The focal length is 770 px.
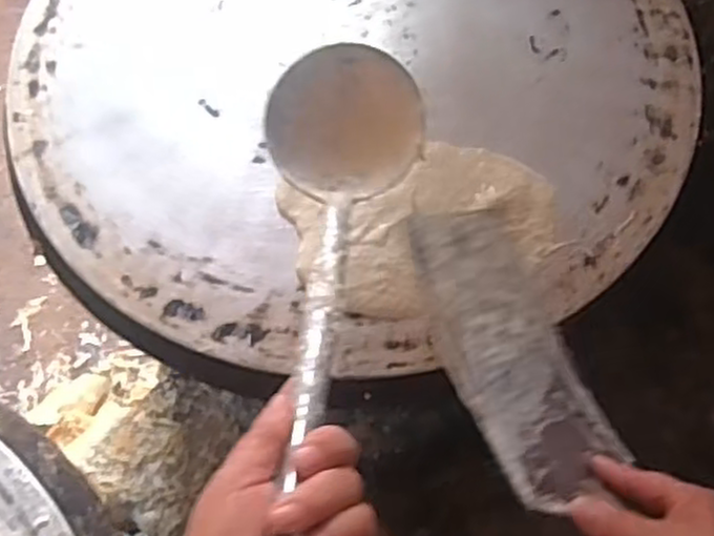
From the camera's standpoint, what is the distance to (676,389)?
127.0 centimetres

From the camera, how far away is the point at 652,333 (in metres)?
1.283

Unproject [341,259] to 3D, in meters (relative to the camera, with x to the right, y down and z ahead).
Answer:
(-0.009, -0.006, 0.469)

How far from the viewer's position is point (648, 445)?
128.0 cm

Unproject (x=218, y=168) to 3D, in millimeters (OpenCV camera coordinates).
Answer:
(-117, -84, 649)

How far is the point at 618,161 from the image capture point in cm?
65.4

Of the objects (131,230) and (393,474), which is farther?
(393,474)

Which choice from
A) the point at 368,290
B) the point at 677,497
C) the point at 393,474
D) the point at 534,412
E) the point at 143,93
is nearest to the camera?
the point at 677,497

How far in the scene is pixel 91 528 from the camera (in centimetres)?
56.9

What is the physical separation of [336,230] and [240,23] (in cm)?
32.2

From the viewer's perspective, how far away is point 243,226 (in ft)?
2.070

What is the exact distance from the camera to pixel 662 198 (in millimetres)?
640

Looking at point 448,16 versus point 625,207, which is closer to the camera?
point 625,207

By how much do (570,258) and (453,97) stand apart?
175 mm

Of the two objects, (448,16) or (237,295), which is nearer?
(237,295)

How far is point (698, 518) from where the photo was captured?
1.503 ft

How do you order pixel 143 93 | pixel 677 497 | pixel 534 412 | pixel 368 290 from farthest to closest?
pixel 143 93, pixel 368 290, pixel 534 412, pixel 677 497

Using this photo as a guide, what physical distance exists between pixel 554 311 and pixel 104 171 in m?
0.388

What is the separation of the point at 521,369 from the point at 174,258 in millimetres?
282

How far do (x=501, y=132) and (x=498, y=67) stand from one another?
0.068 metres

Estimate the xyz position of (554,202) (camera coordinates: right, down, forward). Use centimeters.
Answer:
(16.2, -5.4, 63.1)

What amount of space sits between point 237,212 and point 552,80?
0.997ft

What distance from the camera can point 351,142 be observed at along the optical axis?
0.536m
